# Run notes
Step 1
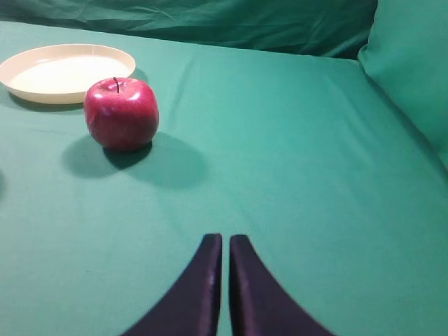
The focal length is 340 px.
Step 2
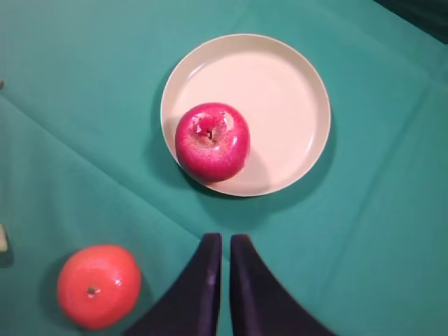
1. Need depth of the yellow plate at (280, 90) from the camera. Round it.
40 cm
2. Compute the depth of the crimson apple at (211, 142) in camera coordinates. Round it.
31 cm
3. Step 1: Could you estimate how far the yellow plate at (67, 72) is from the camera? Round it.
53 cm
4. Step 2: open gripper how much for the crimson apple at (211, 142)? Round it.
7 cm
